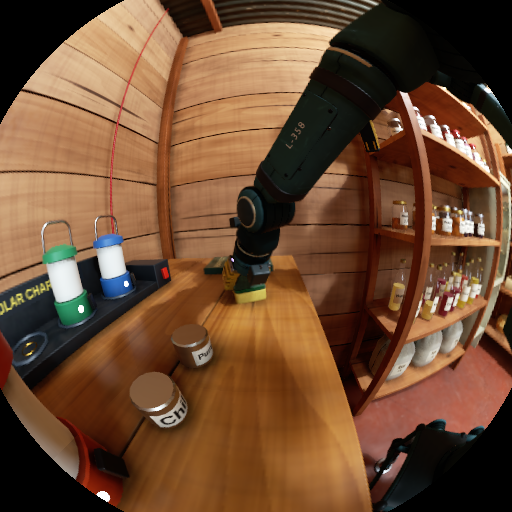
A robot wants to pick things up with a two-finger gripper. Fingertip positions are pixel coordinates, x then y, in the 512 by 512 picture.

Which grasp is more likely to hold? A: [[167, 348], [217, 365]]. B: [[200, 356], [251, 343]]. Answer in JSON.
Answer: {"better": "A", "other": "finger_hits_object"}

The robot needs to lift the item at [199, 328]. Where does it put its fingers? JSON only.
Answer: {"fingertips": [[170, 357], [219, 345]]}

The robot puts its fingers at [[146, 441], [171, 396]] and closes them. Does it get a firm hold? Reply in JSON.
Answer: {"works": false, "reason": "finger_hits_object"}

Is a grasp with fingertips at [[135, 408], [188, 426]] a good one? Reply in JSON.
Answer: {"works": true}

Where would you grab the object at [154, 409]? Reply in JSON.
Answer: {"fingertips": [[137, 422], [190, 390]]}

